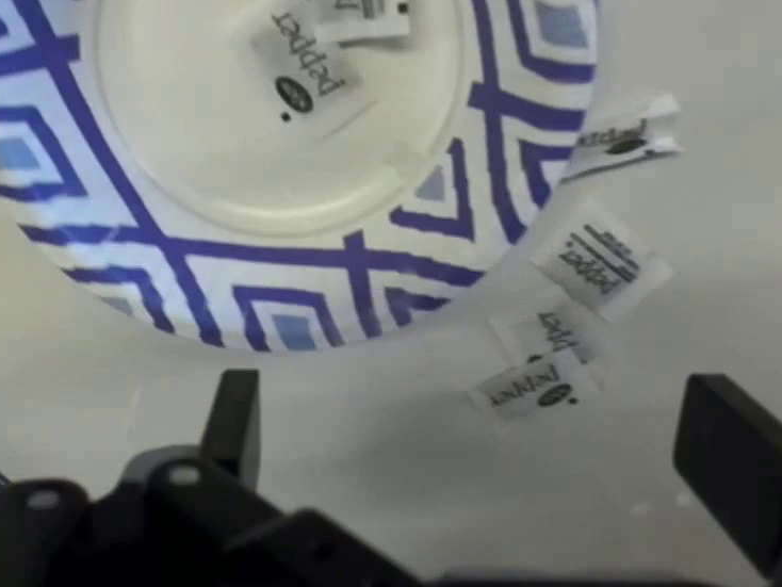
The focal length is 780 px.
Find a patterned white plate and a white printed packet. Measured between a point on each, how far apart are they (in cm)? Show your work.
Patterned white plate: at (241, 286), depth ≈ 22.0 cm
White printed packet: at (596, 259), depth ≈ 24.2 cm
Offset across the image ≈ 10.8 cm
Depth offset = 24.2 - 22.0 = 2.2 cm
Total distance = √(offset across the image² + depth offset²) = √(10.8² + 2.2²) = 11.0 cm
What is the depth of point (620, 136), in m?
0.222
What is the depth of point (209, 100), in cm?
21.6
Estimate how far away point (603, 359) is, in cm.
26.2
